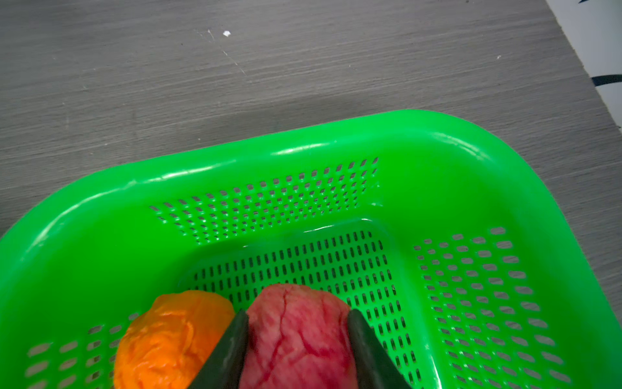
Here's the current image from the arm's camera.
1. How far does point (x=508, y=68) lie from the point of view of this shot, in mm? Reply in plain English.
The camera is separated from point (x=508, y=68) by 238 mm.
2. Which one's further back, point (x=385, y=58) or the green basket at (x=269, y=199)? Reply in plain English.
Of point (x=385, y=58) and the green basket at (x=269, y=199), the camera is farther from point (x=385, y=58).
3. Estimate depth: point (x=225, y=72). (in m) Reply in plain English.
Relative to the camera, point (x=225, y=72) sits at a depth of 0.231 m.
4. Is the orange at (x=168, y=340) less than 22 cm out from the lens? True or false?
True
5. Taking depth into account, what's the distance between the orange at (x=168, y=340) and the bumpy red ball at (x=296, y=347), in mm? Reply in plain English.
As the crow flies, the orange at (x=168, y=340) to the bumpy red ball at (x=296, y=347) is 80 mm.
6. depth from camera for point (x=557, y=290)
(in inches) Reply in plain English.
Point (x=557, y=290) has a depth from the camera of 3.9 in.
